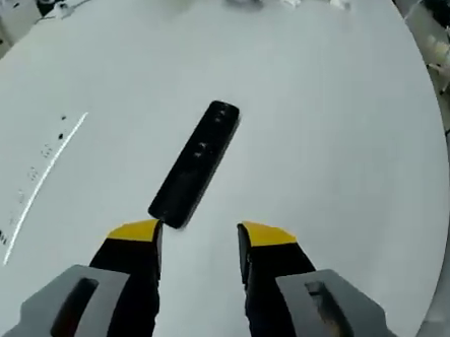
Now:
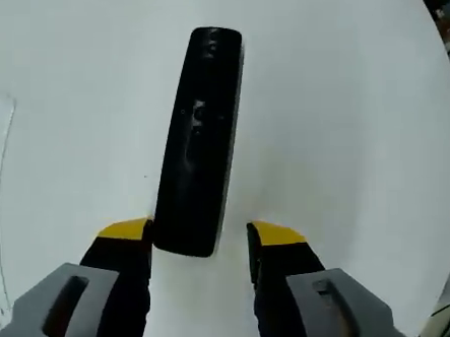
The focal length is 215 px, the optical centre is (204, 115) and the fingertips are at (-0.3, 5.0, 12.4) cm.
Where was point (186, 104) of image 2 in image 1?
[194, 143]
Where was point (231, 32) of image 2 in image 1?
[234, 108]
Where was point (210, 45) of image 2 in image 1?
[220, 113]
